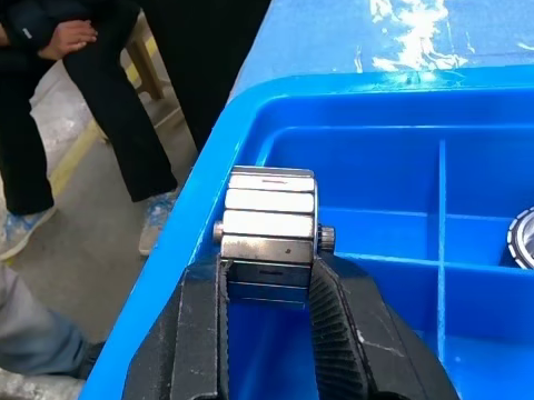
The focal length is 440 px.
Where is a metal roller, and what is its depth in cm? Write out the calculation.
Position in the image: (268, 223)
Edges: (270, 299), (278, 168)
Size in the image = sqrt((278 - 270)**2 + (299 - 168)**2) = 131 px
Actual size ~ 3.2 cm
Depth = focal length * actual size / size in the image = 440 * 3.2 / 131 = 10.7 cm
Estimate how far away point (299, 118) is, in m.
0.151
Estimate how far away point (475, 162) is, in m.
0.139
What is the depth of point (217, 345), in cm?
6.6
